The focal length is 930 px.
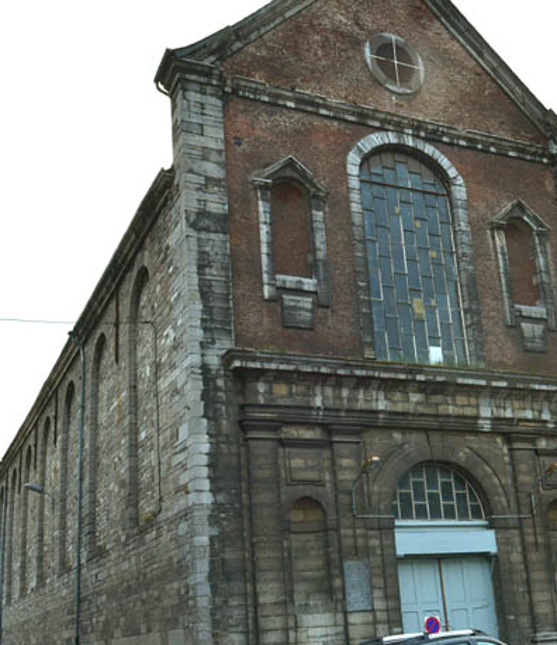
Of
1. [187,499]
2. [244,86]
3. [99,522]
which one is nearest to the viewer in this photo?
[187,499]

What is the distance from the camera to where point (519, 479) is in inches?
707

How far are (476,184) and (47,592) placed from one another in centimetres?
1811

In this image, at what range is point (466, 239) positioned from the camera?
19.5 m

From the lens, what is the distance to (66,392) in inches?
1136

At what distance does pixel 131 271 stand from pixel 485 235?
25.7 ft

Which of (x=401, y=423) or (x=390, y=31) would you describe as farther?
(x=390, y=31)

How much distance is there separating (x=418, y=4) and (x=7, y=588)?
94.0ft

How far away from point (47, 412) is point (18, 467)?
826cm

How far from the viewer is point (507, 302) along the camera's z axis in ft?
63.4

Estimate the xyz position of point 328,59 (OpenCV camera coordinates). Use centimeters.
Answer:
(105, -554, 1951)

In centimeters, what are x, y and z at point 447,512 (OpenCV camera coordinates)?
(317, 355, 1737)

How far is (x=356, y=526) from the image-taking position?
16.1m

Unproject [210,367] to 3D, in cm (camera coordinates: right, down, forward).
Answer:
(-115, 76, 1581)

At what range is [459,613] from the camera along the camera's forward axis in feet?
55.1

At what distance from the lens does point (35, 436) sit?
35.3 m

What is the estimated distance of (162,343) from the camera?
17.8 metres

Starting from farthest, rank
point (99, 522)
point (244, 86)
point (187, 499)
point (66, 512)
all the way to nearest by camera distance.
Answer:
point (66, 512) → point (99, 522) → point (244, 86) → point (187, 499)

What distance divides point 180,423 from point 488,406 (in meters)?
6.07

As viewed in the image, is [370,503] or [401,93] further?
[401,93]

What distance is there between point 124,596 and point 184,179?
8.48 meters

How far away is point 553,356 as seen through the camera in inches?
768

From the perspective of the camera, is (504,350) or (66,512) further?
(66,512)
